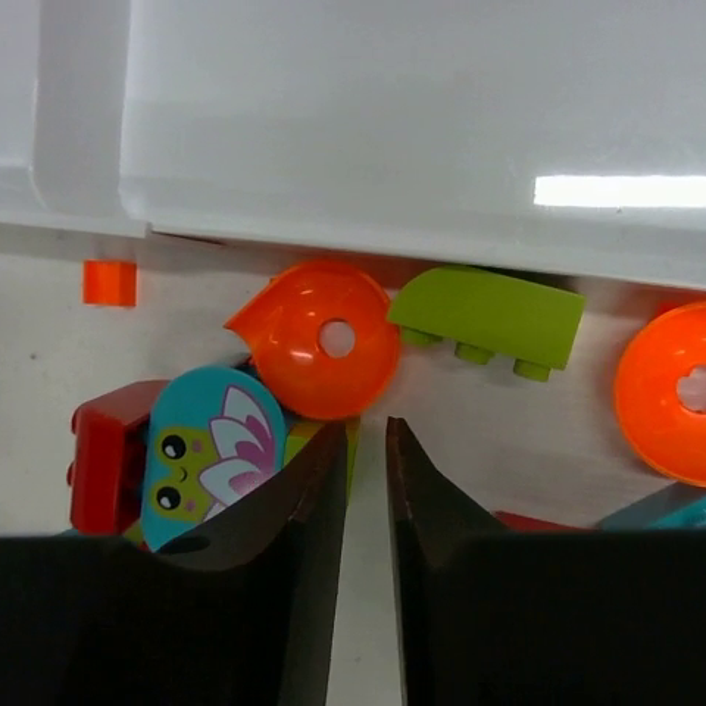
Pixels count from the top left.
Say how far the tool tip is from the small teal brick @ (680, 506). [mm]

84 mm.

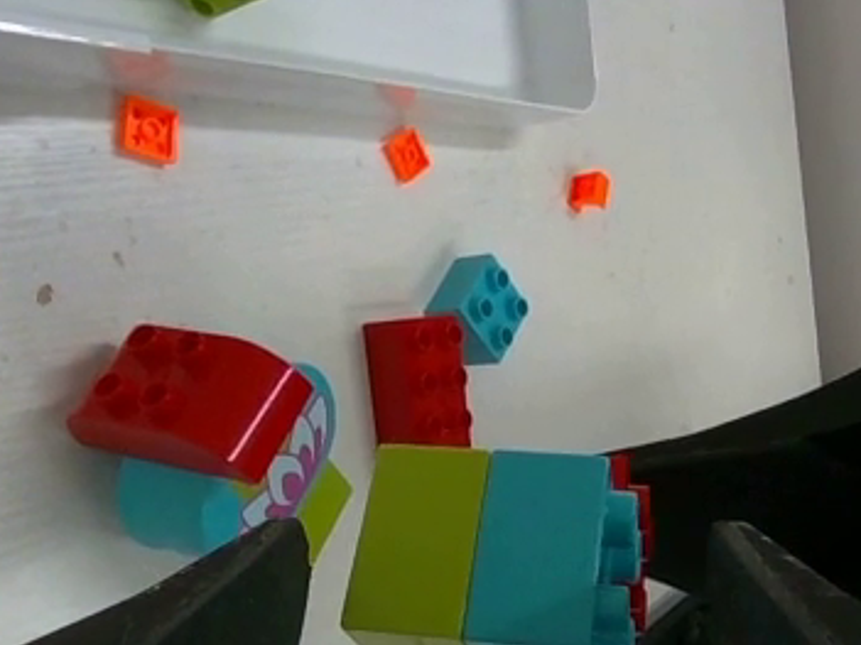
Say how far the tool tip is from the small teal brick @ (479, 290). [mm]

237 mm.

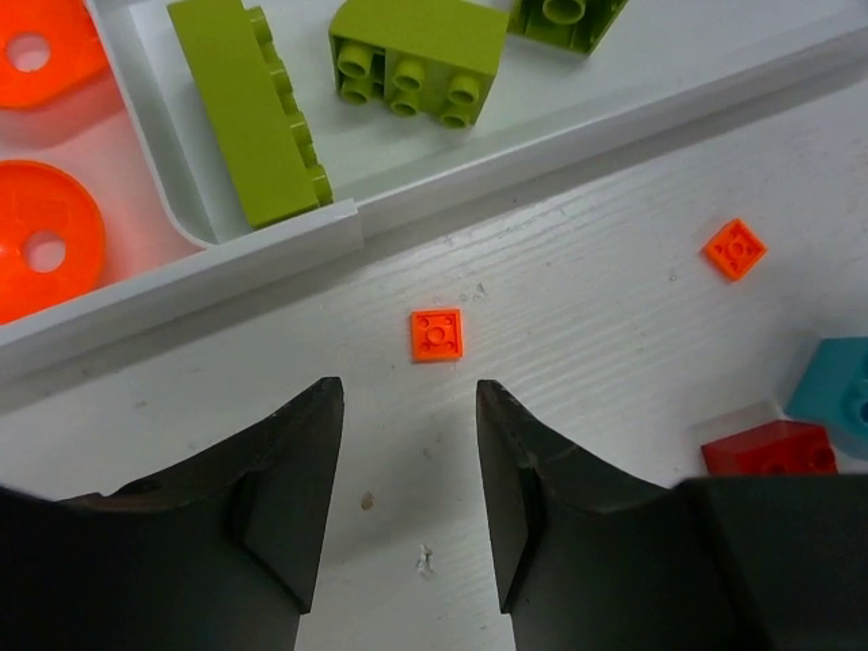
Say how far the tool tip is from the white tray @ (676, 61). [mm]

149 mm.

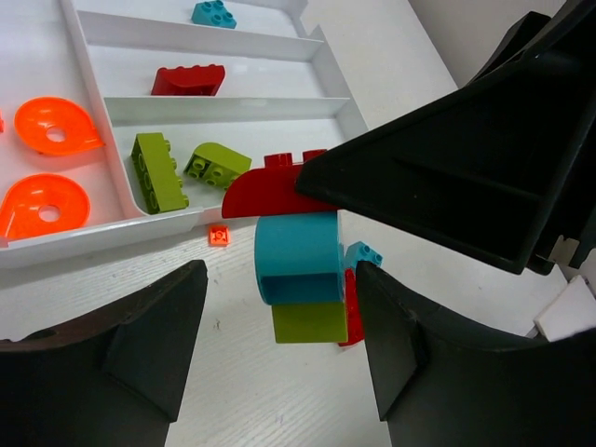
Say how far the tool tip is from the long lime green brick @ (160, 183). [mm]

153 mm.

